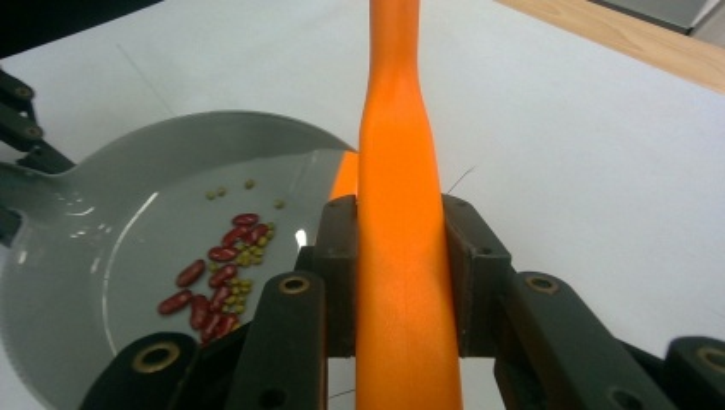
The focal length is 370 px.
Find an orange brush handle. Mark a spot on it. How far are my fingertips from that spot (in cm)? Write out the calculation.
Where the fingertips would meet: pixel (391, 226), depth: about 11.2 cm
Orange brush handle: pixel (406, 352), depth: about 7.4 cm
Forward = object depth - fingertip depth = 7.4 - 11.2 = -3.8 cm
Right of the fingertips: about 0.0 cm
Down from the fingertips: about 2.3 cm
Straight-line distance = sqrt(forward^2 + right^2 + down^2) = sqrt((-3.8)^2 + 0.0^2 + 2.3^2) = 4.4 cm
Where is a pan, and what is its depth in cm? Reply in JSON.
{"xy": [127, 217], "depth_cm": 22.5}
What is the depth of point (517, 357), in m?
0.07
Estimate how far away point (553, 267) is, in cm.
19.2
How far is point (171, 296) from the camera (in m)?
0.19
